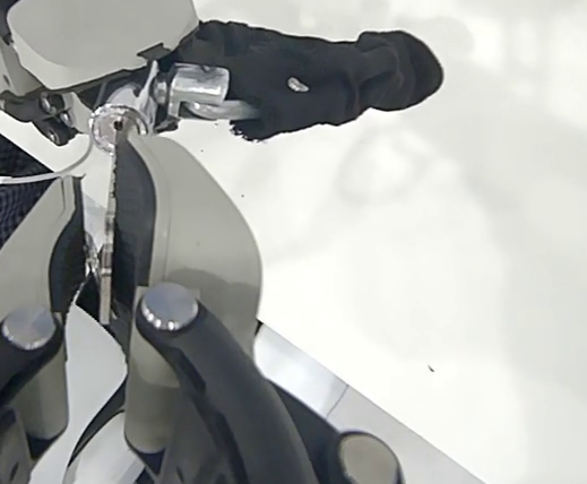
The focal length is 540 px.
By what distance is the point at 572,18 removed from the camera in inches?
16.99

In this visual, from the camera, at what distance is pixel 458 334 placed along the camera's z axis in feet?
1.733

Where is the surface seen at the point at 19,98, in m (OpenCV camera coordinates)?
(-0.111, -0.058, 0.198)

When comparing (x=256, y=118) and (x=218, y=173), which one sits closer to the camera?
(x=256, y=118)

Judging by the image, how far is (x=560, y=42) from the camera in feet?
1.438

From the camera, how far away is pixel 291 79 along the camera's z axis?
0.181 metres

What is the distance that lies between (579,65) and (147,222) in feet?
1.389

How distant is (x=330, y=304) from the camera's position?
55.4cm

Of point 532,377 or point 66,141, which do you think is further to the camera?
point 532,377

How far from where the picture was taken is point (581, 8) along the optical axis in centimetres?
42.8

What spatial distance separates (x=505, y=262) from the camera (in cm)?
49.9

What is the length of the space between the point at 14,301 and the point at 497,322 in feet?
1.575

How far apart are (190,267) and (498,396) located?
1.593 feet

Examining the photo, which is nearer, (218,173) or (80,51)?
(80,51)

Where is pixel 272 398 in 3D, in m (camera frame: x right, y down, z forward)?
(-0.004, 0.022, 0.079)

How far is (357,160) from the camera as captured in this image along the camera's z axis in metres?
0.504

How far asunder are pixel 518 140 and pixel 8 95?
0.390 metres

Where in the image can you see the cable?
(328, 79)
